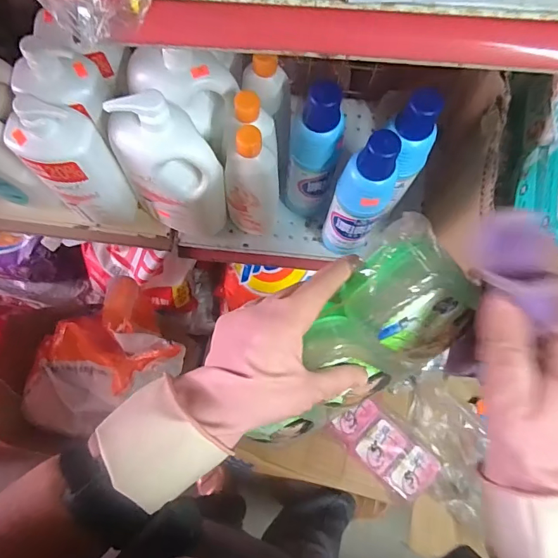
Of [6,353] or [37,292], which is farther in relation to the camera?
[37,292]

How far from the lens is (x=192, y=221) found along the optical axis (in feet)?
2.110

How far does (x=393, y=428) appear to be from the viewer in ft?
2.781

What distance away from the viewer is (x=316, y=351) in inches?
12.40

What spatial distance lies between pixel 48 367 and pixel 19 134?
50.1cm

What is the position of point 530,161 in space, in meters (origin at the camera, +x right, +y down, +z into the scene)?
(0.283, -0.130, 0.509)

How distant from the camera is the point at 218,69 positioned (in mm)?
534

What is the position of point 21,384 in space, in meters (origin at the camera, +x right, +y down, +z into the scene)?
(-0.583, 0.240, 0.900)

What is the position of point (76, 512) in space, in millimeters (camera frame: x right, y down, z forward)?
(-134, 155, 258)

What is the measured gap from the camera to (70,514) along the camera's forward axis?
0.841 feet

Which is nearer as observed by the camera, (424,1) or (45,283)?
(424,1)

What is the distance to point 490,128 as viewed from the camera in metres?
0.515

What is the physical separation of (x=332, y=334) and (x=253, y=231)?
1.351ft

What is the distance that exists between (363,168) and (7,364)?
2.798 ft

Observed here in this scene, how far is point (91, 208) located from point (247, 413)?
1.556 feet

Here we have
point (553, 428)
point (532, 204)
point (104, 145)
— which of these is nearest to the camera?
point (553, 428)

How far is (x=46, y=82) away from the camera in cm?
51.7

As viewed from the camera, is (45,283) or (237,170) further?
(45,283)

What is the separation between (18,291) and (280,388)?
1.003m

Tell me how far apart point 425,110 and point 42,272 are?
2.890 ft

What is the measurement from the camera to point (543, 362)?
0.810 feet

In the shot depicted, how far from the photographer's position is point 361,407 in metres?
0.854

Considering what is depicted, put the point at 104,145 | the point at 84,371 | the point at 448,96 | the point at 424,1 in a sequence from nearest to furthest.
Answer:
the point at 424,1, the point at 104,145, the point at 448,96, the point at 84,371
